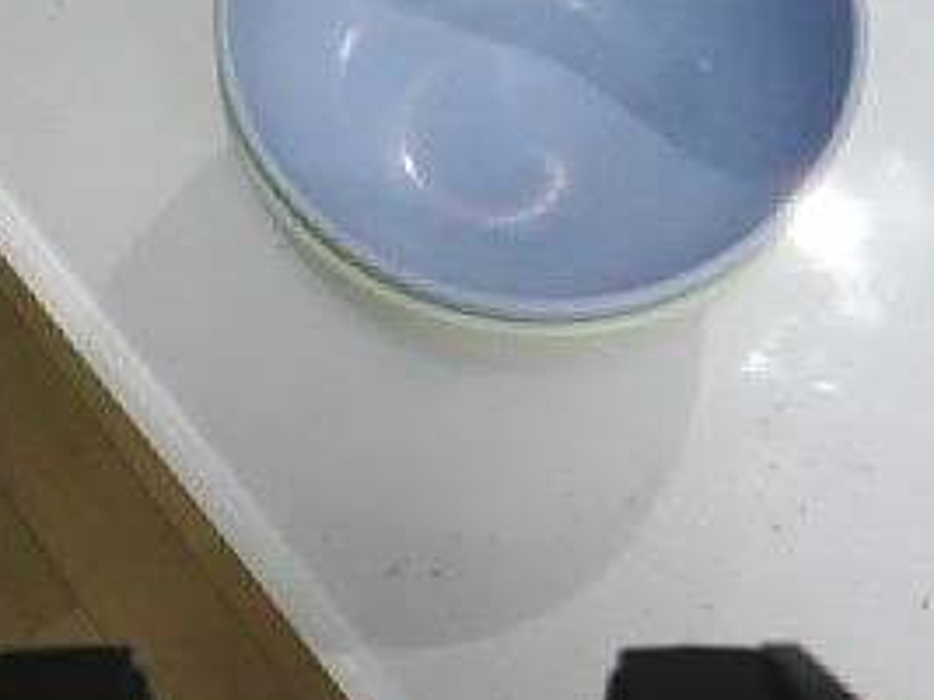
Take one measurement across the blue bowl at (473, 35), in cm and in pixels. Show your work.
Physical span ≈ 13.3 cm
Edges: (218, 35), (855, 35)
Span in pixels = 855 - 218 = 637 px
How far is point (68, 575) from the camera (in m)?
1.19
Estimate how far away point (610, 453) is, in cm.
39.0
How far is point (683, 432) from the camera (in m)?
0.39
